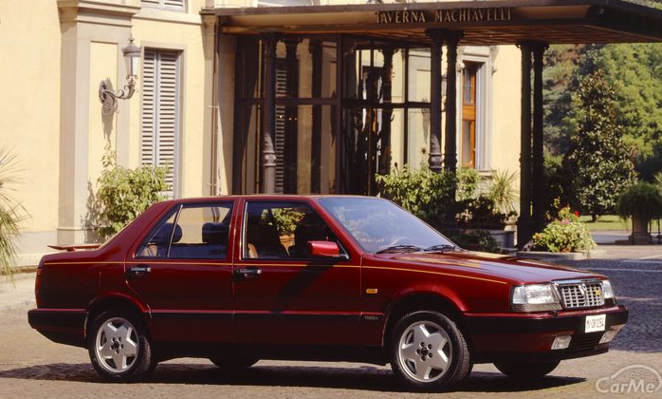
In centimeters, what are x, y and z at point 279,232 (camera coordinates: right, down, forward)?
(-41, 26, 1157)

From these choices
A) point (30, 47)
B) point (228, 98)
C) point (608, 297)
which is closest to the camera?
point (608, 297)

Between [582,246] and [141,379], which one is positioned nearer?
[141,379]

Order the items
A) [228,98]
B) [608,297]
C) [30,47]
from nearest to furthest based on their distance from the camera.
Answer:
[608,297] → [30,47] → [228,98]

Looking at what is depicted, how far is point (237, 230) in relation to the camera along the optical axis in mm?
11576

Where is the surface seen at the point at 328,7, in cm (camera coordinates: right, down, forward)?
(-4, -331, 2502)

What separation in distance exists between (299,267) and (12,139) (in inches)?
459

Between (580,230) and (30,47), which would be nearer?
(30,47)

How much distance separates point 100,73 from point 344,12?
4576mm

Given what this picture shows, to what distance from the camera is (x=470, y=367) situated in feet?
34.9

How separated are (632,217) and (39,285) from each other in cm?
2306

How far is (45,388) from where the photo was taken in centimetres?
1142

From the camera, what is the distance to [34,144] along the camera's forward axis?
22386 millimetres

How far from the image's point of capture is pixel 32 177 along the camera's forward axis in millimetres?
22309

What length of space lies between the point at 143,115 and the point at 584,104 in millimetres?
29918

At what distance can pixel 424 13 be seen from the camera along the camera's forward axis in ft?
80.7

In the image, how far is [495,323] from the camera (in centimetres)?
1051

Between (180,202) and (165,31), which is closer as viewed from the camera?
(180,202)

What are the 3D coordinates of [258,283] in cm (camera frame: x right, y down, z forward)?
(-57, 66, 1133)

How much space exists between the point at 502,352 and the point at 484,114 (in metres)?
25.0

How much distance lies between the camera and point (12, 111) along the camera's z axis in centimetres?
2182

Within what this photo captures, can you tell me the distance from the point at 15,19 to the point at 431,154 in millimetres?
7722

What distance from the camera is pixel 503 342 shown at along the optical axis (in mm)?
10508
